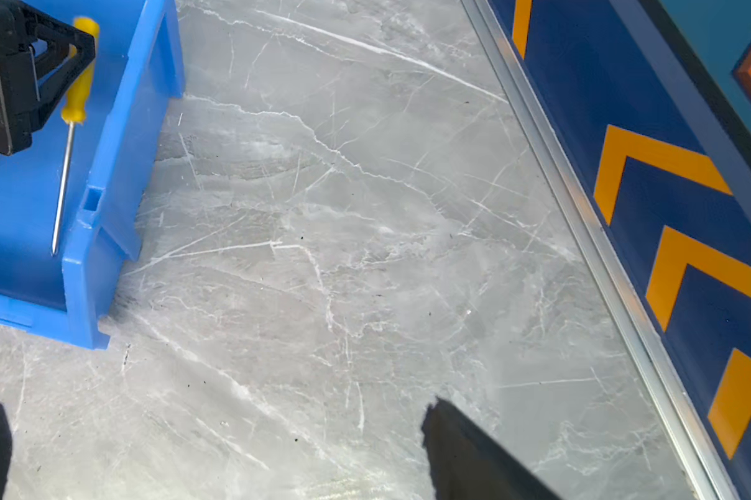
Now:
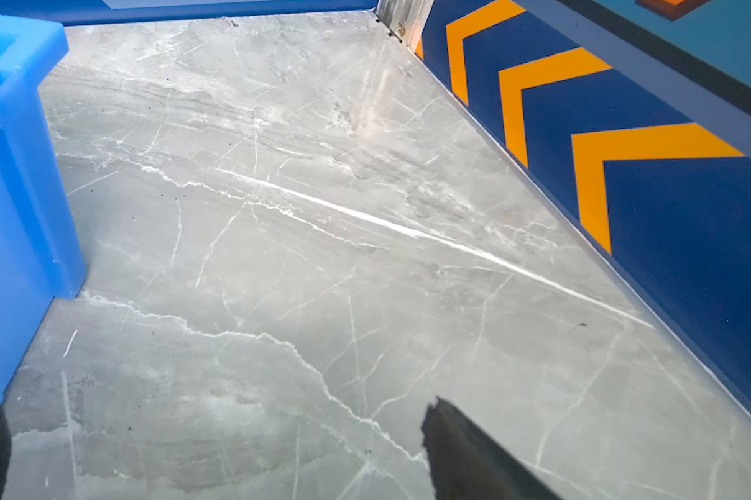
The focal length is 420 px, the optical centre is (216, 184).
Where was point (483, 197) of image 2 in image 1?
[434, 23]
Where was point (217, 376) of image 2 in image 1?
[259, 133]
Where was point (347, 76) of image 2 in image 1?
out of view
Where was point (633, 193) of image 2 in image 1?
[544, 14]
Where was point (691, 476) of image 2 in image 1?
[489, 169]
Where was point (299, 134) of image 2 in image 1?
out of view
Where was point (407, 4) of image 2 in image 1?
out of view
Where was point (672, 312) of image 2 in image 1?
[545, 96]
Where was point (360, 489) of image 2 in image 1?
[327, 177]
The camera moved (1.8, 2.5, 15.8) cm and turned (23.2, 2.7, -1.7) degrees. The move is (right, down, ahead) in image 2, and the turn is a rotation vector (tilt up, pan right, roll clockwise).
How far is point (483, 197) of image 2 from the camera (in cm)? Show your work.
Same point in image 1: (434, 23)
Lens distortion: small, but non-square pixels can throw off triangulation
Depth ≈ 26.0 cm
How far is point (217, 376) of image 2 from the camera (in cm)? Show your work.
Same point in image 1: (259, 133)
Lens distortion: small, but non-square pixels can throw off triangulation
Depth ≈ 18.2 cm
